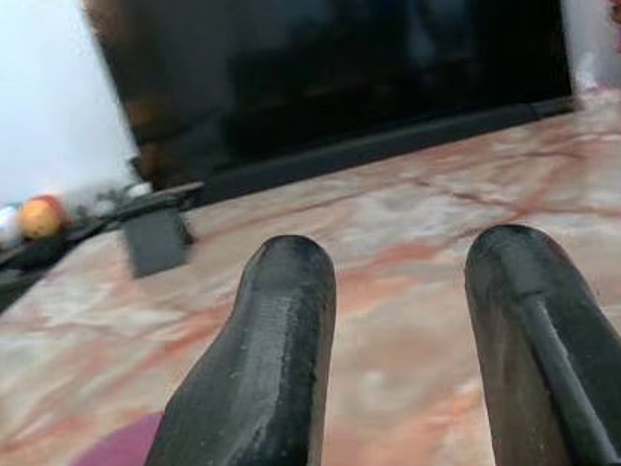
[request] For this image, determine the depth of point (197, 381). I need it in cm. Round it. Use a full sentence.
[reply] In this image, the depth of point (197, 381) is roughly 7 cm.
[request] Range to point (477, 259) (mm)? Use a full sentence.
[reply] Point (477, 259) is at a depth of 103 mm.
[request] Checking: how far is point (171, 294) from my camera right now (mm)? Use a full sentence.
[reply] The camera is separated from point (171, 294) by 628 mm.
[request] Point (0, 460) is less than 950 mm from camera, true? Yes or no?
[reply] yes
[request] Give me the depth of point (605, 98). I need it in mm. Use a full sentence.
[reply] The camera is separated from point (605, 98) by 1341 mm.
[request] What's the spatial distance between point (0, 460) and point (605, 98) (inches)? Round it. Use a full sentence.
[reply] The distance separating point (0, 460) and point (605, 98) is roughly 53 in.
